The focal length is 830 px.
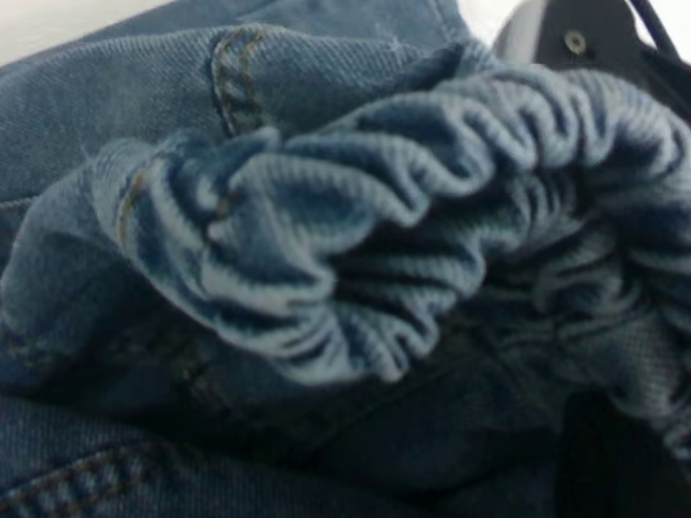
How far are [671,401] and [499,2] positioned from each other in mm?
338

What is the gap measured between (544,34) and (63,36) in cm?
20.4

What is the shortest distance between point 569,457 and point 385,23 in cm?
29.1

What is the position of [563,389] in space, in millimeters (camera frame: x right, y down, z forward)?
(32, 19, 124)

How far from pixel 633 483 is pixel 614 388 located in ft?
0.055

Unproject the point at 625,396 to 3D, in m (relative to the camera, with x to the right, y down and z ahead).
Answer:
(0.037, 0.018, 0.112)

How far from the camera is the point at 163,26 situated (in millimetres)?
339

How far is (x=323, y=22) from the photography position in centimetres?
36.6

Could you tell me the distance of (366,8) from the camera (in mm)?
375

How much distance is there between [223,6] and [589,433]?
11.19 inches

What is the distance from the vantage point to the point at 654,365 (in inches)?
4.24

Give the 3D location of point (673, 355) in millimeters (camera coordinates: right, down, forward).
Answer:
(42, 12, 108)

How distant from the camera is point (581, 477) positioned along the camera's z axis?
0.110m

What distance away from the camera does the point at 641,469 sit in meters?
0.102

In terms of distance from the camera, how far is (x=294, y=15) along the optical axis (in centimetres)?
36.2

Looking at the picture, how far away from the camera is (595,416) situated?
0.116 metres

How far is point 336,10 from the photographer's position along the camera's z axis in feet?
1.212
